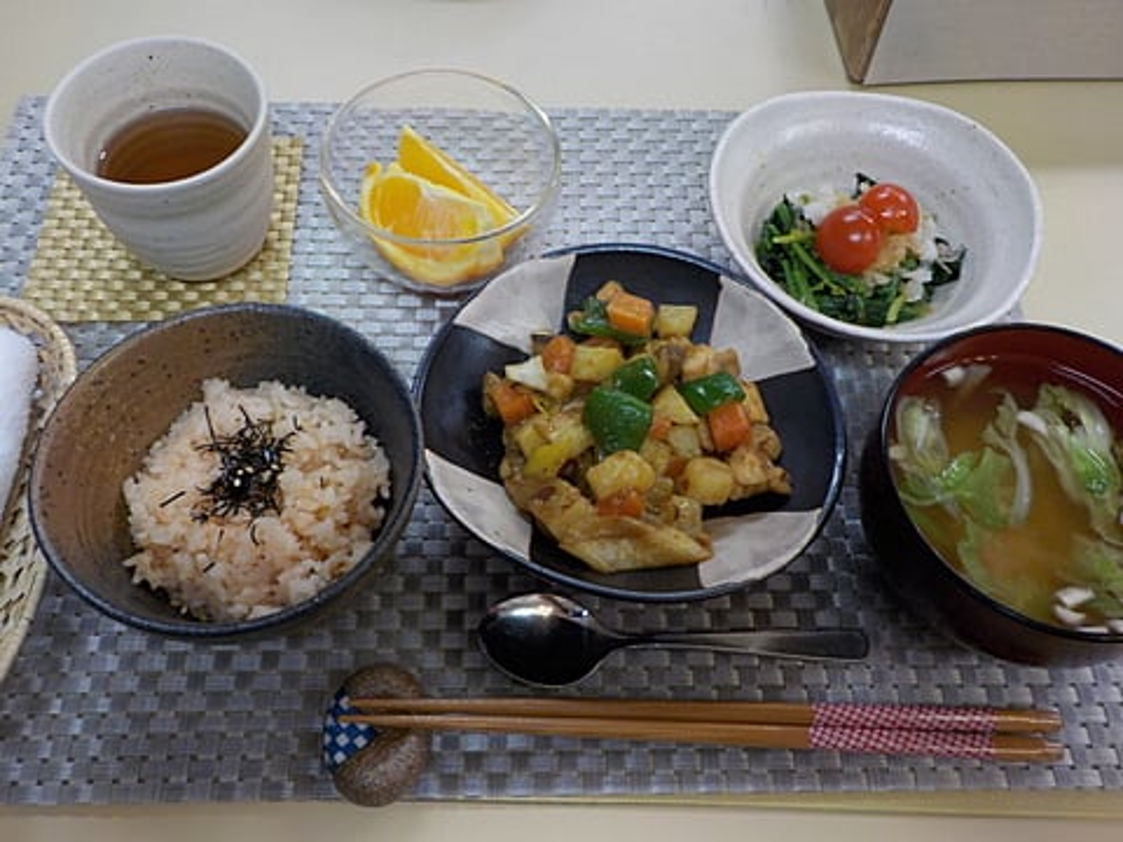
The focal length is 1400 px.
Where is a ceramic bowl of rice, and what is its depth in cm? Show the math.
Position in the image: (228, 473)
Edges: (36, 529), (415, 417)
Size in the image = sqrt((415 - 36)^2 + (529 - 417)^2) = 395 px
True size ≈ 12.6 cm
Distance from the camera = focal length * true size / size in the image = 1400 * 12.6 / 395 = 44.7 cm
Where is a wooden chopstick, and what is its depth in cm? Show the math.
Position in the image: (712, 728)
Edges: (347, 714), (1063, 749)
Size in the image = sqrt((1063 - 347)^2 + (749 - 714)^2) = 717 px
True size ≈ 22.1 cm
Distance from the camera = focal length * true size / size in the image = 1400 * 22.1 / 717 = 43.2 cm
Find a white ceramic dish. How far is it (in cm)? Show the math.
Position in the image: (894, 155)
Edges: (719, 141), (1039, 244)
Size in the image = sqrt((1039 - 719)^2 + (244 - 141)^2) = 336 px
True size ≈ 13.4 cm
Distance from the camera = focal length * true size / size in the image = 1400 * 13.4 / 336 = 55.8 cm
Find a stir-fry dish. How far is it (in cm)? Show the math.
Position in the image: (630, 433)
Edges: (508, 366), (789, 492)
Size in the image = sqrt((789 - 508)^2 + (492 - 366)^2) = 308 px
True size ≈ 10.4 cm
Distance from the camera = focal length * true size / size in the image = 1400 * 10.4 / 308 = 47.3 cm
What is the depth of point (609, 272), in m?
0.51
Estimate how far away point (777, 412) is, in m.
0.49
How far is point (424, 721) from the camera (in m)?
0.42
